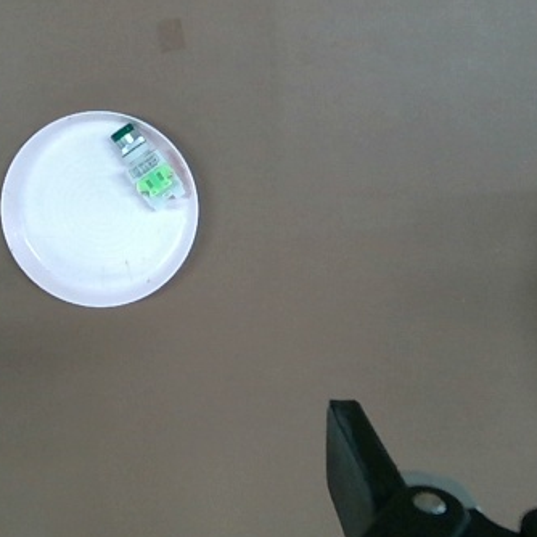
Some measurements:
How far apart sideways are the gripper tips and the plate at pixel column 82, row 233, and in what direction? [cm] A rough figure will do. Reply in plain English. My estimate is 9 centimetres left.
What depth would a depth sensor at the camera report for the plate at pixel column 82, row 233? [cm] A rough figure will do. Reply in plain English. The plate at pixel column 82, row 233 sits about 60 centimetres away.
